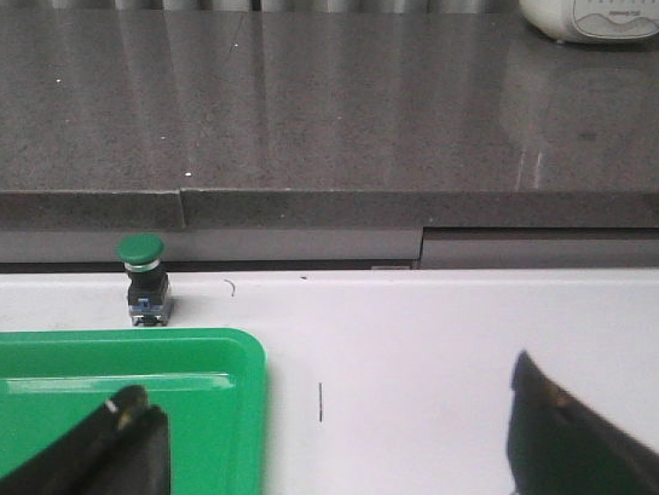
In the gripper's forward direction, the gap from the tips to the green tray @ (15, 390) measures 0.298 m.
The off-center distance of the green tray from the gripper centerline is 0.241 m left.
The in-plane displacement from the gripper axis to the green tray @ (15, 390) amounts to 0.241 m left and 0.184 m down.
